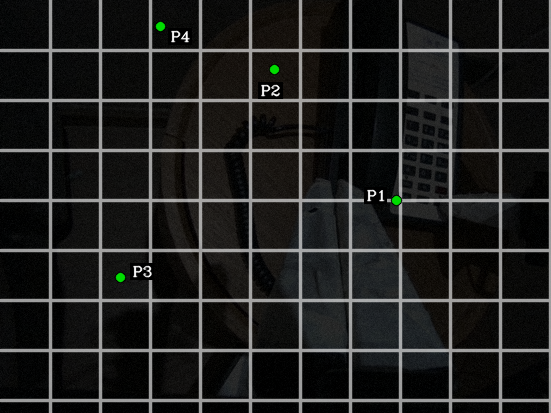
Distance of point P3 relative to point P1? 0.714 m
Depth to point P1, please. 0.365 m
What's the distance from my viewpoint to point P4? 0.567 m
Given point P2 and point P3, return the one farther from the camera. point P3
